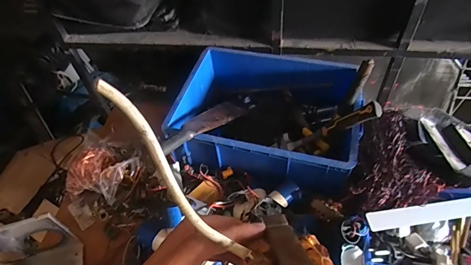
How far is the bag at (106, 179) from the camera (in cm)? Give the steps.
Edge pixels: (75, 158), (132, 175)
Physical size ≈ 16.6 cm
Size in pixels = √((132 − 75)² + (175 − 158)²) = 59 px
Focal length ≈ 330 px
Depth = focal length × physical size ÷ size in pixels = 330 × 16.6 ÷ 59 = 92.8 cm
